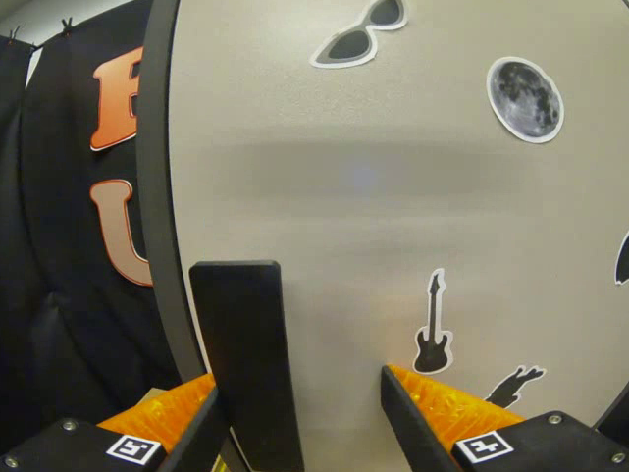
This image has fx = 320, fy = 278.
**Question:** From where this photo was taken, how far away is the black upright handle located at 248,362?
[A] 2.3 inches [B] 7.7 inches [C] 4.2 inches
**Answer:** [C] 4.2 inches

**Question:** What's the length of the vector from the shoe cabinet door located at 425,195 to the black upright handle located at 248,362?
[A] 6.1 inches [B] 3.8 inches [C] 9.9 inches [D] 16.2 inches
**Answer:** [B] 3.8 inches

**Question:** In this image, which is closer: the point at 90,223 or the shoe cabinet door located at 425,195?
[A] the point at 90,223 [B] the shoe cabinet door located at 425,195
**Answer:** [B] the shoe cabinet door located at 425,195

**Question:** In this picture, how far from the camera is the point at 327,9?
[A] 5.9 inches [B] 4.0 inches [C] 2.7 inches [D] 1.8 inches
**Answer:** [B] 4.0 inches

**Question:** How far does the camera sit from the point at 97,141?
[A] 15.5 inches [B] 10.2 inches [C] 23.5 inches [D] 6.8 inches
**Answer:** [C] 23.5 inches

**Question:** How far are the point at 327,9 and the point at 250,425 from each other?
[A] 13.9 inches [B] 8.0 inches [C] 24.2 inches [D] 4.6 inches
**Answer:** [B] 8.0 inches

